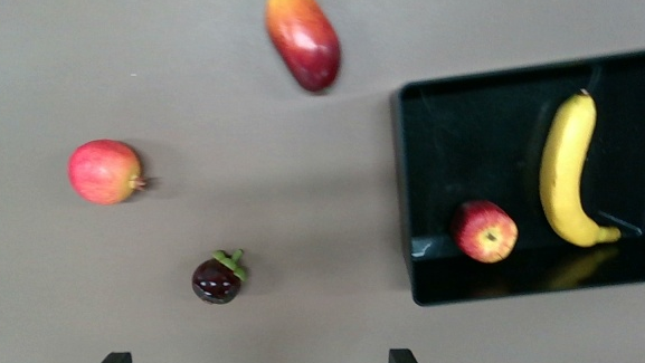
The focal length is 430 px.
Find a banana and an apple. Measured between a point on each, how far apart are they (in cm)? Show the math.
Banana: at (574, 122), depth ≈ 47.8 cm
Apple: at (484, 231), depth ≈ 48.8 cm
Gap across the image ≈ 15.6 cm
Depth gap = 48.8 - 47.8 = 1.0 cm
Distance = √(gap across the image² + depth gap²) = √(15.6² + 1.0²) = 15.6 cm
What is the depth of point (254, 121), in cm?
52.3
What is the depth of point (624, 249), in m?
0.52
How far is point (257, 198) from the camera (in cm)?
54.9
